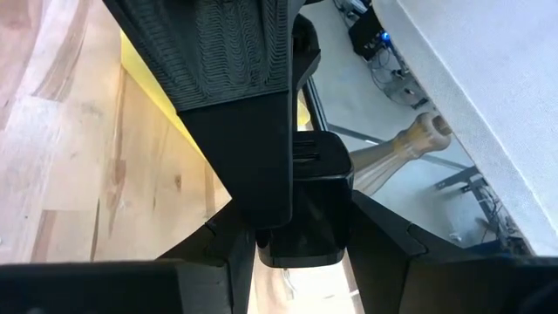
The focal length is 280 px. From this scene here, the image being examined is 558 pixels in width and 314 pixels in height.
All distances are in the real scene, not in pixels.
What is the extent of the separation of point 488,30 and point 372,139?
2527 mm

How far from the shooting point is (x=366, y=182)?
0.315 m

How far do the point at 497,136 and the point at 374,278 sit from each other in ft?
0.380

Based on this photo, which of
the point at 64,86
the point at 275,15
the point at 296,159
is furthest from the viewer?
the point at 64,86

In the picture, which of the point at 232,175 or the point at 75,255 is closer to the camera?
the point at 232,175

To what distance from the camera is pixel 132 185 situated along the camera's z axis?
32.5cm

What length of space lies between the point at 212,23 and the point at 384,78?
365.9 cm

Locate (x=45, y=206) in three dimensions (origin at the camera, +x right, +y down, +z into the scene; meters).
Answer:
(-0.220, 0.049, 0.268)

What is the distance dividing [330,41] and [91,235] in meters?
3.197

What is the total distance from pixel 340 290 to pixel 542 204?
0.327 meters

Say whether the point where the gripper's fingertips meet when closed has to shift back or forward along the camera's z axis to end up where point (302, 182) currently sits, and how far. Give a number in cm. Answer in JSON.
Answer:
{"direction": "back", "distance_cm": 2.3}

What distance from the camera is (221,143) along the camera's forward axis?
0.236 feet

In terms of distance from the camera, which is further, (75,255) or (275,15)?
(75,255)

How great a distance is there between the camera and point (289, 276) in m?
0.382

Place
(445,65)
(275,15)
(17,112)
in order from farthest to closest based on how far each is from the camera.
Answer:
(17,112), (445,65), (275,15)

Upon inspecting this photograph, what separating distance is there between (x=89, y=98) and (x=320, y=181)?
1.194 feet

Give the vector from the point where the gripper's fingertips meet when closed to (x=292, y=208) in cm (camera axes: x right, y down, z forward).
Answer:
(-0.6, -0.2, -2.0)

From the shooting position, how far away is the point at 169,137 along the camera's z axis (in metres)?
0.384

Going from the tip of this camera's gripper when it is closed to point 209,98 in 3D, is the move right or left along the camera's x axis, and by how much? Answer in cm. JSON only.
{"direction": "left", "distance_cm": 2.7}

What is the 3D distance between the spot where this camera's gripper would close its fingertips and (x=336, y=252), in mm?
21

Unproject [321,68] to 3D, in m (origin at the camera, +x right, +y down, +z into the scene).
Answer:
(0.409, -0.805, 2.641)

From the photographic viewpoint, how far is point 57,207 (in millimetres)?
273

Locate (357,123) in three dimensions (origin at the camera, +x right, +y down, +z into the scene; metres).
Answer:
(0.720, -0.284, 2.541)

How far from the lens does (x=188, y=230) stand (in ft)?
1.103

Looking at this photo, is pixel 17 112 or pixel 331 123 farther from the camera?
pixel 331 123

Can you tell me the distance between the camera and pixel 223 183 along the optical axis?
76mm

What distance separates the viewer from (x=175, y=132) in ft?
1.289
